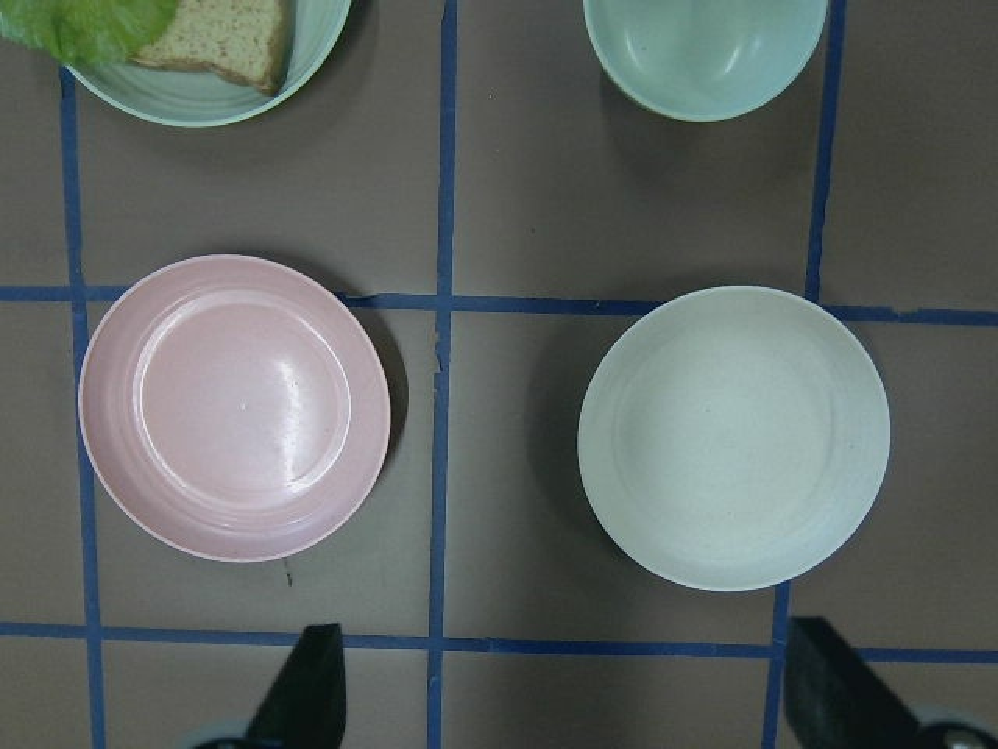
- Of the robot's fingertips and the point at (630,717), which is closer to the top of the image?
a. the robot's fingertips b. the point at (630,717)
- a
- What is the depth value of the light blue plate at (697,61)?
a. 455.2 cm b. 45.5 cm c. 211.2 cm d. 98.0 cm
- b
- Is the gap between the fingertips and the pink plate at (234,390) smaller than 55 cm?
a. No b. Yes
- b
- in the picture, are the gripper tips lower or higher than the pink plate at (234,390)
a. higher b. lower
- b
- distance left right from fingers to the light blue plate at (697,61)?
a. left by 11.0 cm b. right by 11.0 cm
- b
